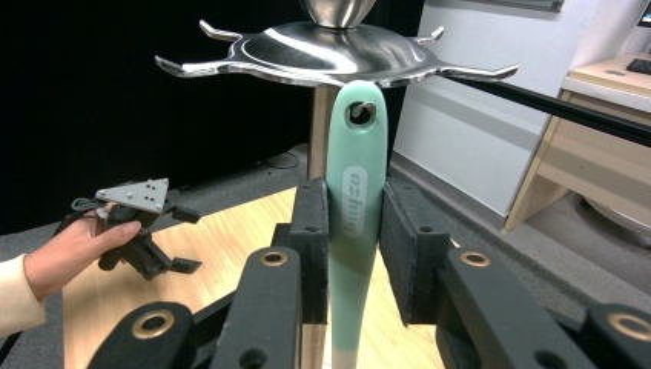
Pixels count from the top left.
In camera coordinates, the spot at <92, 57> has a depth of 108.1 cm.
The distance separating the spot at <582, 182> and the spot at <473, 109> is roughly 49.7 cm.
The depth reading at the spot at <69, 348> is 42.0 cm.
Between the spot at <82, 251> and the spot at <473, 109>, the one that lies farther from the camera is the spot at <473, 109>.
